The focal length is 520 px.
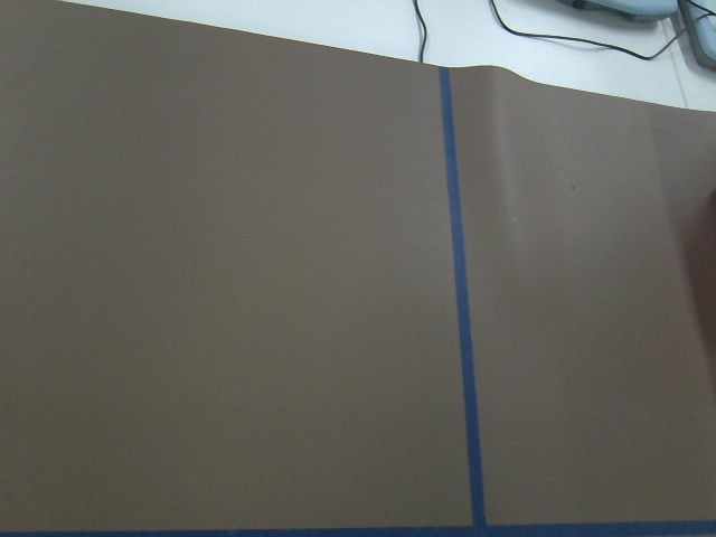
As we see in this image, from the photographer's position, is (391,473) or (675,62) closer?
(391,473)

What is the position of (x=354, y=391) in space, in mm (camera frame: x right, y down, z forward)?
(-3, 86, 373)

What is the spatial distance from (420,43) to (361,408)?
0.48m

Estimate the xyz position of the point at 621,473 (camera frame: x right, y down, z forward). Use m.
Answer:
(0.201, 0.154, 0.396)

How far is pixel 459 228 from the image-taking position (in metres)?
0.44

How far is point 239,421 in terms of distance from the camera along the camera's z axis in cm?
34.9

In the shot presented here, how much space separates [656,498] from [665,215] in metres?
0.26

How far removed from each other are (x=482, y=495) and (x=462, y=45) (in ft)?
1.78

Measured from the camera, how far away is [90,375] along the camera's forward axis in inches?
13.33

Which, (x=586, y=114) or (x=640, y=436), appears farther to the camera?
(x=586, y=114)

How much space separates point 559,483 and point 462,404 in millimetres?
92

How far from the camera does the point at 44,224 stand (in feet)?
1.20

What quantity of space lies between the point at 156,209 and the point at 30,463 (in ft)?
0.61

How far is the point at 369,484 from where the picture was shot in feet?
1.16

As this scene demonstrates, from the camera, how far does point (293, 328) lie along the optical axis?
0.38 m

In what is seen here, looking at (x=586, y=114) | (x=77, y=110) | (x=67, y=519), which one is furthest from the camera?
(x=586, y=114)

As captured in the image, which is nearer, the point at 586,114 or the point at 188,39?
the point at 188,39

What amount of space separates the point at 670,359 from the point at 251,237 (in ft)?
1.20

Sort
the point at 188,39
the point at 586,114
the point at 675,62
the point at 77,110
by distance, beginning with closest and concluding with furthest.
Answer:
the point at 77,110
the point at 188,39
the point at 586,114
the point at 675,62

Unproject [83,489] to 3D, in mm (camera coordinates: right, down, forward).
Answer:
(-168, 133, 316)

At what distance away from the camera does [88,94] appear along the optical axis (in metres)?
0.41

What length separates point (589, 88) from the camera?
0.69 m

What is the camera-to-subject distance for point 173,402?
344 millimetres
